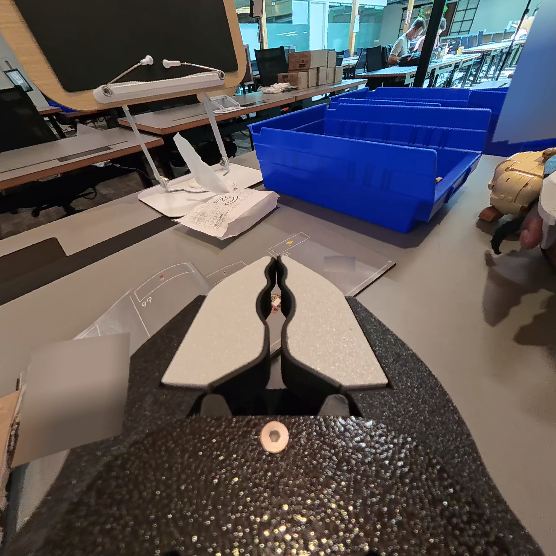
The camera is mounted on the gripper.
> The point at column 427, row 252 — depth?
1) 8.9 centimetres
2) 18.8 centimetres
3) 12.9 centimetres
4) 27.3 centimetres
4
> What is the distance between the camera and the point at column 190, row 335?
1) 11.2 centimetres
2) 7.7 centimetres
2
> Say the depth of the point at column 340, row 106.
1) 45.7 centimetres
2) 30.8 centimetres
1
> Is the point at column 181, row 64 at a shallower depth than the point at column 34, row 498?
1) Yes
2) No
2
> The point at column 340, row 106 to the point at column 181, row 64, how far?
1) 29.2 centimetres
2) 62.1 centimetres
1
